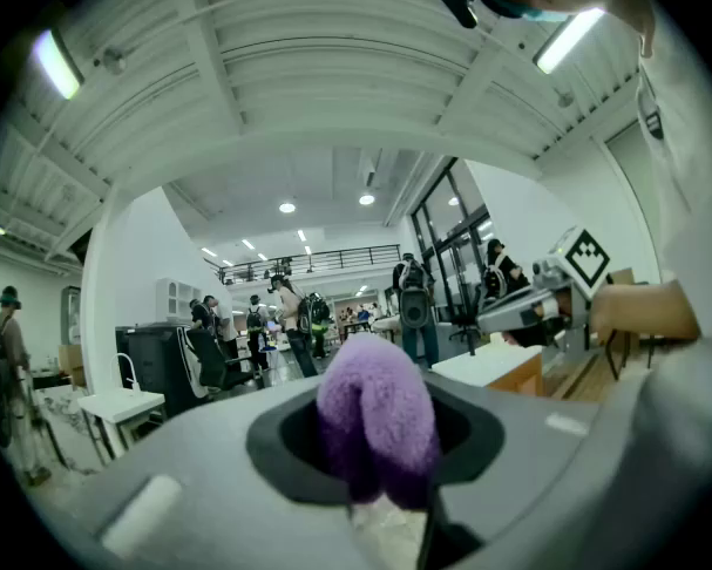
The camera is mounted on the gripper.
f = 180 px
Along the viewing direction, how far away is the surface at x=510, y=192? About 221.1 centimeters
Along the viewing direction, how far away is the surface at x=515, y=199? About 216.7 centimeters
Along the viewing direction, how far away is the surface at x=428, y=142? About 133.7 centimeters
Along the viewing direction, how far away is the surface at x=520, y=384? About 69.5 centimeters
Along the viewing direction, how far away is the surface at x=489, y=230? About 319.3 centimeters
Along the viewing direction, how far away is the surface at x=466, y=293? About 423.0 centimeters
